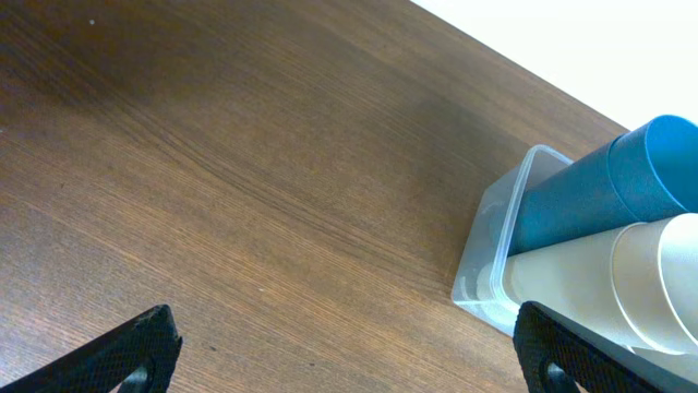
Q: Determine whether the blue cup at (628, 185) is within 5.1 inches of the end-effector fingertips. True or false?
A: False.
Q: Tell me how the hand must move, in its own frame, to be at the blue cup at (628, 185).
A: Right by 8.4 inches, down by 1.5 inches, forward by 6.8 inches.
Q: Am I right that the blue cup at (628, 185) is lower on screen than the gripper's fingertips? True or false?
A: False.
